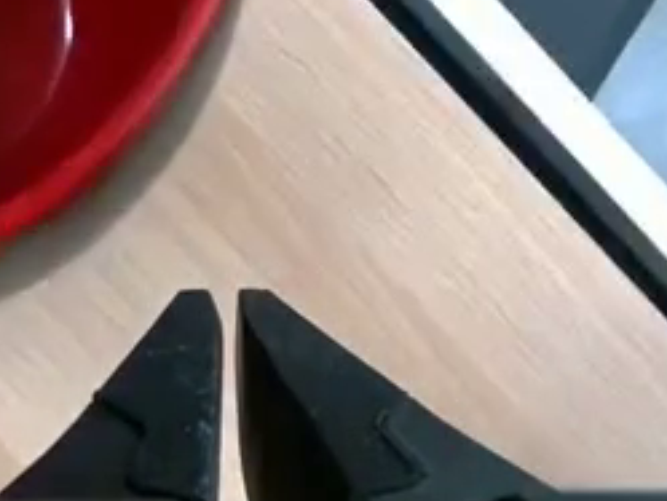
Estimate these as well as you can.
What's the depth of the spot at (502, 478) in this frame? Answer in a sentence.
It's 68 millimeters away.
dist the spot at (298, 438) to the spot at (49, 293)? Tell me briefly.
Just about 113 millimeters.
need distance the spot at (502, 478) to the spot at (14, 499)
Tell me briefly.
Straight line: 35 millimeters.
